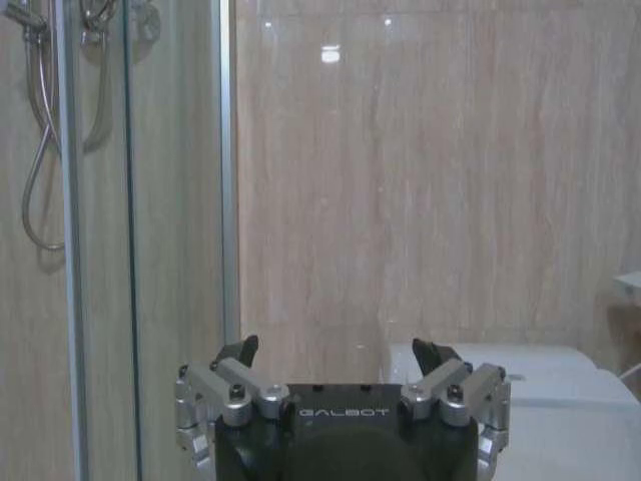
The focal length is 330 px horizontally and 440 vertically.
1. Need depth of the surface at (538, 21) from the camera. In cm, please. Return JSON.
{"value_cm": 78.7}
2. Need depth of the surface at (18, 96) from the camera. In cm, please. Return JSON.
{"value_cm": 83.6}
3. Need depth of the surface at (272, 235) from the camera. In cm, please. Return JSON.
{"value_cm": 82.1}
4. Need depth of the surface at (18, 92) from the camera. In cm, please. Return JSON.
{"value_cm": 83.5}
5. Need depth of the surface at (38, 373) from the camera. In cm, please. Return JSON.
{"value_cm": 82.8}
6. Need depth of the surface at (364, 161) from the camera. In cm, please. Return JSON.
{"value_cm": 81.4}
